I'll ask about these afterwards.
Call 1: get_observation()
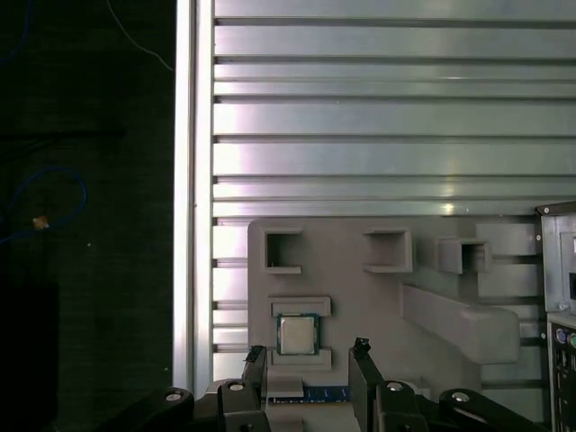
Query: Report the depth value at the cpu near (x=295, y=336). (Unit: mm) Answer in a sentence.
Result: Along the camera's viewing axis, the cpu near (x=295, y=336) is 317 mm out.
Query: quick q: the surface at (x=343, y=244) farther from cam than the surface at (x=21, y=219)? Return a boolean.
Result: false
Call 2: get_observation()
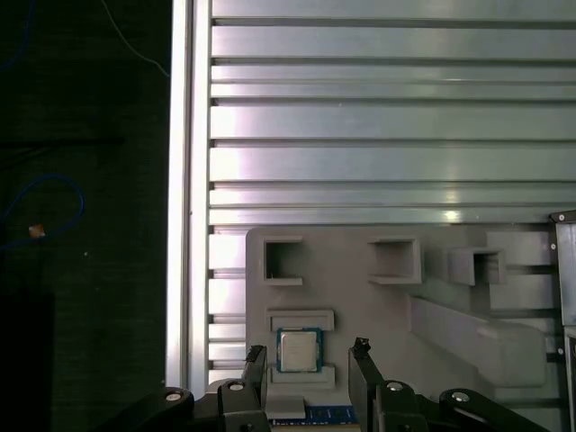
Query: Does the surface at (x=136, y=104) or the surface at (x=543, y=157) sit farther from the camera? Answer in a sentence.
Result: Seen from the camera, of the surface at (x=136, y=104) and the surface at (x=543, y=157) the further one is the surface at (x=136, y=104).
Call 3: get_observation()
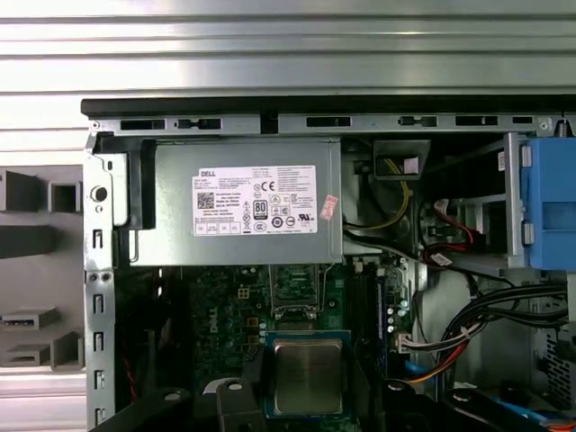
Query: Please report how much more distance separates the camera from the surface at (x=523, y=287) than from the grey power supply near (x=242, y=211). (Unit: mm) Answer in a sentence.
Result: The front-to-back separation from the grey power supply near (x=242, y=211) back to the surface at (x=523, y=287) is 67 mm.
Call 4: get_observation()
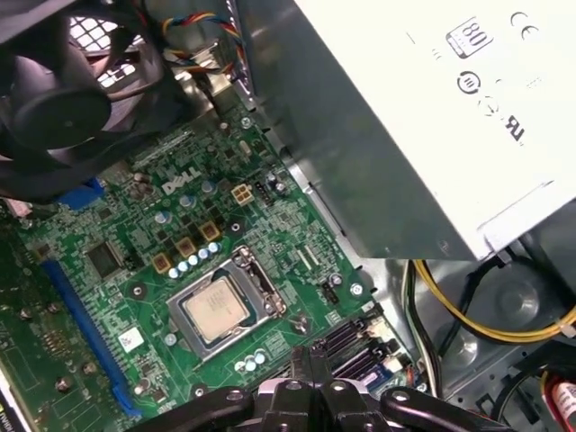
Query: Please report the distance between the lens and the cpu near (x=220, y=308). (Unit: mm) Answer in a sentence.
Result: From the lens, the cpu near (x=220, y=308) is about 222 mm away.
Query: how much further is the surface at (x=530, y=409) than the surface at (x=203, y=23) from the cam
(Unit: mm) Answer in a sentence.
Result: From the camera, the surface at (x=530, y=409) is more distant than the surface at (x=203, y=23) by 45 mm.
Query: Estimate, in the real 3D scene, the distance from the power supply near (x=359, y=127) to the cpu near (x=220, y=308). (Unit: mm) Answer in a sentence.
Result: The straight-line distance between the power supply near (x=359, y=127) and the cpu near (x=220, y=308) is 153 mm.
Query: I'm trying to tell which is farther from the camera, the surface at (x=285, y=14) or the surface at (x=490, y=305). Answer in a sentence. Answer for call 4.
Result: Of the surface at (x=285, y=14) and the surface at (x=490, y=305), the one farther from the camera is the surface at (x=490, y=305).
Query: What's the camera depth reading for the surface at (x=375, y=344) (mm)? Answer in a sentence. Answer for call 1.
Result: The surface at (x=375, y=344) lies at roughly 333 mm from the camera.
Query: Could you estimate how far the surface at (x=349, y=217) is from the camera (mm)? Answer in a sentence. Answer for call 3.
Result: Looking through the camera, the surface at (x=349, y=217) is about 378 mm away.
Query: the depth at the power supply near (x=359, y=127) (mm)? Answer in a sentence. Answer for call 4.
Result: The depth at the power supply near (x=359, y=127) is 111 mm.
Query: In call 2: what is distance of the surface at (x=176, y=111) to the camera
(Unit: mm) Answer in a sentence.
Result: In camera coordinates, the surface at (x=176, y=111) has a depth of 332 mm.
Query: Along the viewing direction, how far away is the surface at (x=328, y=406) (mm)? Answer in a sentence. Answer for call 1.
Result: The surface at (x=328, y=406) lies at roughly 329 mm from the camera.
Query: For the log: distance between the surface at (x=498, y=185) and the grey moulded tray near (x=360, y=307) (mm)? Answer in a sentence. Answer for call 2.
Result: Measured in 3D, the distance from the surface at (x=498, y=185) to the grey moulded tray near (x=360, y=307) is 174 mm.
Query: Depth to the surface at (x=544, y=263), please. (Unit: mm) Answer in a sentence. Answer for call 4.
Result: Measured from the camera, the surface at (x=544, y=263) is 233 mm away.
